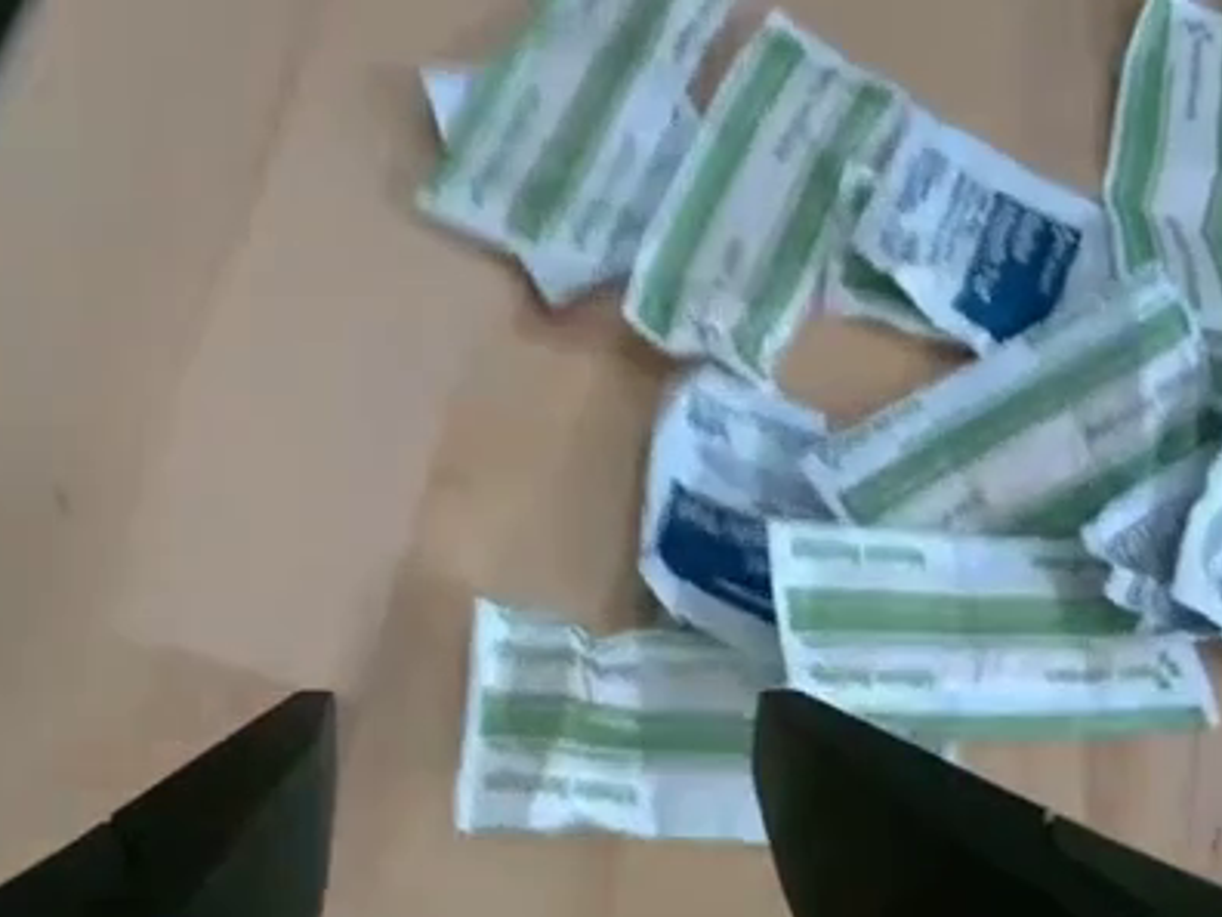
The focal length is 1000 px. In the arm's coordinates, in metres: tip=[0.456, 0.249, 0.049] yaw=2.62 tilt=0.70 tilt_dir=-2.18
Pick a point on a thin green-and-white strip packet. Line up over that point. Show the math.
Thin green-and-white strip packet: pixel (1198, 121)
Going straight down, the gripper lands at: (511, 782)
Gap right in the picture ~ 0.154 m
Gap up in the picture ~ 0.143 m
Picture right, in the arm's axes = (cos(yaw), sin(yaw)) = (cos(2.62), sin(2.62)) = (-0.867, 0.498)
Picture up, in the arm's axes = (-sin(yaw), cos(yaw)) = (-0.498, -0.867)
Move = gap right * picture right + gap up * picture up = 0.154 * (-0.867, 0.498) + 0.143 * (-0.498, -0.867) = (-0.205, -0.047) m
Goal = tip + move = (0.456, 0.249) + (-0.205, -0.047) = (0.251, 0.202) m
Distance to move = sqrt((-0.205)**2 + (-0.047)**2) = 0.210 m
Lined up to begin with (within 0.02 m)? 0.210 >= 0.02, so no
